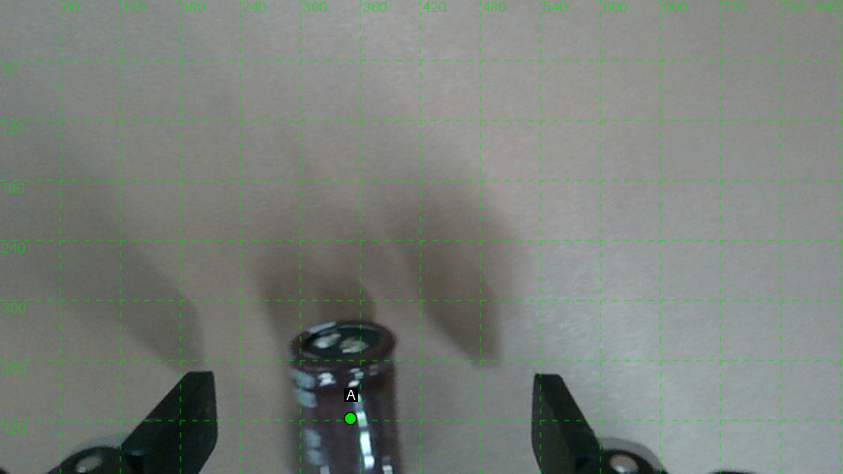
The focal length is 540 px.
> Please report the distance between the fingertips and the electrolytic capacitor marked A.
About 26 mm.
